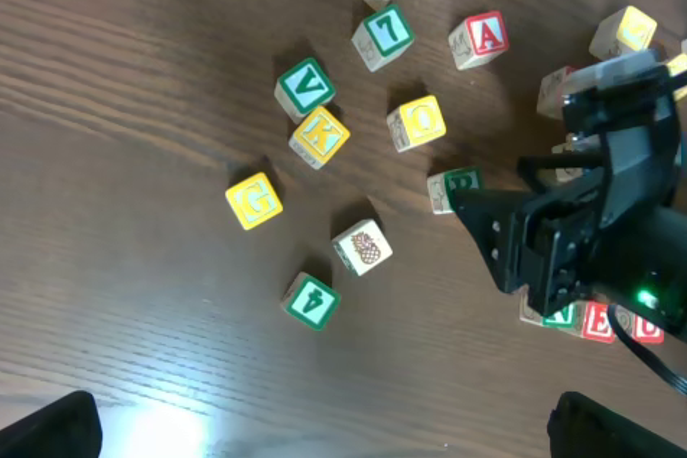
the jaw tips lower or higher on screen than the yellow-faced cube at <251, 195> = lower
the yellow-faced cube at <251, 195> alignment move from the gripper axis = 0.05 meters to the left, 0.03 meters down
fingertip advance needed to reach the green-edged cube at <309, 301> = 0.21 meters
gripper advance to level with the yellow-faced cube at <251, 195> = 0.23 meters
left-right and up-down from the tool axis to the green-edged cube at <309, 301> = 0.01 meters to the left, 0.10 meters down
